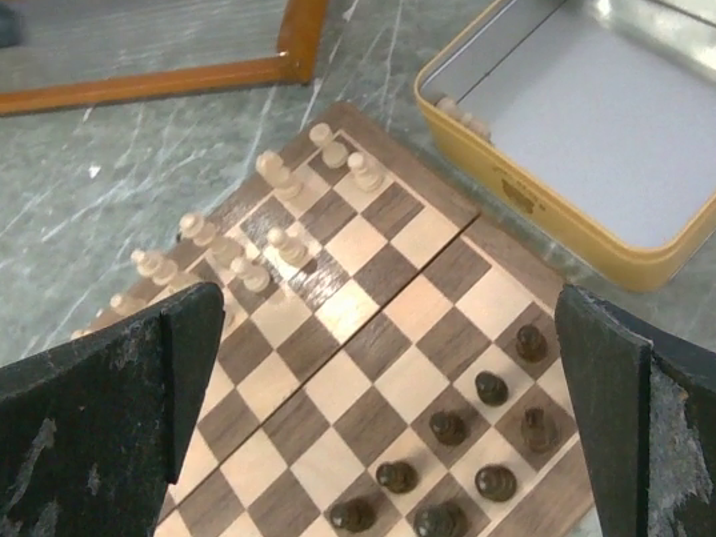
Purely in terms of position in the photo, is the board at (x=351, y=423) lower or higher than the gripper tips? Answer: lower
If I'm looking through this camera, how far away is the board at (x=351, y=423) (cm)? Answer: 30.6 centimetres
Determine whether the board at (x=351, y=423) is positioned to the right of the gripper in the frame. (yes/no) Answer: no
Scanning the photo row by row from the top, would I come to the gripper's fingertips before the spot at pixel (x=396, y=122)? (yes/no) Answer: no
